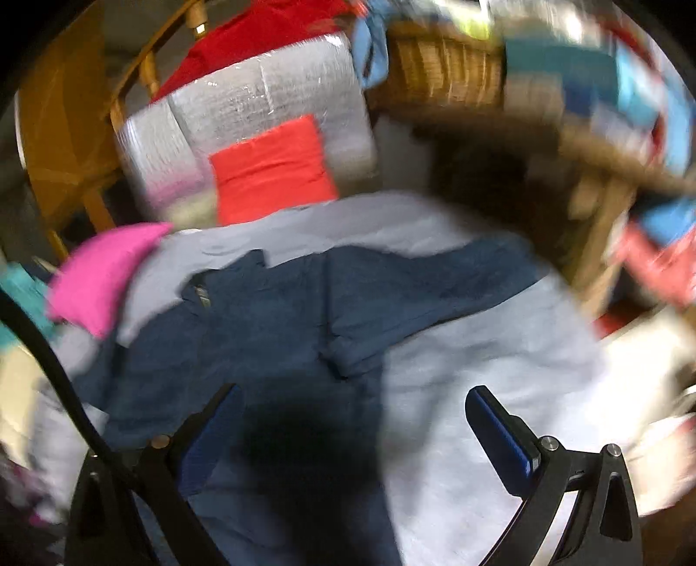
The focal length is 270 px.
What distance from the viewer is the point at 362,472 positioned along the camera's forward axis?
183mm

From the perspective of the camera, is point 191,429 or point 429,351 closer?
point 191,429

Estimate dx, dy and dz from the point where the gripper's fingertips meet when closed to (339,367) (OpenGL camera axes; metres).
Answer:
(-0.013, -0.016, -0.097)

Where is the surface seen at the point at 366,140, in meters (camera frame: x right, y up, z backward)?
(0.048, 0.588, -0.820)

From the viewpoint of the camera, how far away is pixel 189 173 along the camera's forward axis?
2.591ft

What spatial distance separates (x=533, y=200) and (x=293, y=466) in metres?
0.757

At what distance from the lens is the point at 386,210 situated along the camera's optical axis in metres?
0.572

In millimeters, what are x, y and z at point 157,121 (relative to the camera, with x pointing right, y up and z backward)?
(-714, 676, -603)

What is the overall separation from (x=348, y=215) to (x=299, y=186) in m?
0.260

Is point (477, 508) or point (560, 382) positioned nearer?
point (477, 508)

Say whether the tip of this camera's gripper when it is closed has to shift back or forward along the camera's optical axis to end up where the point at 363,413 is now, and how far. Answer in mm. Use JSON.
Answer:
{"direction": "forward", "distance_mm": 96}

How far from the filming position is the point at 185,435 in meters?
0.067

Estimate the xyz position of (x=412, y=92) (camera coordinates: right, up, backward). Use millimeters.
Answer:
(133, 477, -446)

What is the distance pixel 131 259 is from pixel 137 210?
20.77 inches

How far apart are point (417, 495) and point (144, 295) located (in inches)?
27.71

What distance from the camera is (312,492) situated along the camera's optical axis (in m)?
0.176

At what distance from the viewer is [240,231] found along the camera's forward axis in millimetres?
644

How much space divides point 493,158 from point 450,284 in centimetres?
70.8

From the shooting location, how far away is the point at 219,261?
1.851 ft

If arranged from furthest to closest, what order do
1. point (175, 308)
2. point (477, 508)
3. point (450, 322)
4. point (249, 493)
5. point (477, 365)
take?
point (175, 308) > point (450, 322) > point (477, 365) > point (249, 493) > point (477, 508)

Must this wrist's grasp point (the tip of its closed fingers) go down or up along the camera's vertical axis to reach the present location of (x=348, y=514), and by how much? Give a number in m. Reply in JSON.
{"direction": "down", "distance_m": 0.121}

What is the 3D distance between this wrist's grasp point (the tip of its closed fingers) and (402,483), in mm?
121

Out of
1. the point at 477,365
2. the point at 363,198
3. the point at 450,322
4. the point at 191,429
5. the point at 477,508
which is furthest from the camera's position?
the point at 363,198

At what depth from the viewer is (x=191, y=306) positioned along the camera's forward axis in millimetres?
385

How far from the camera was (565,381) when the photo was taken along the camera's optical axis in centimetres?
20.6

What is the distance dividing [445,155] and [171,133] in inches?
41.70
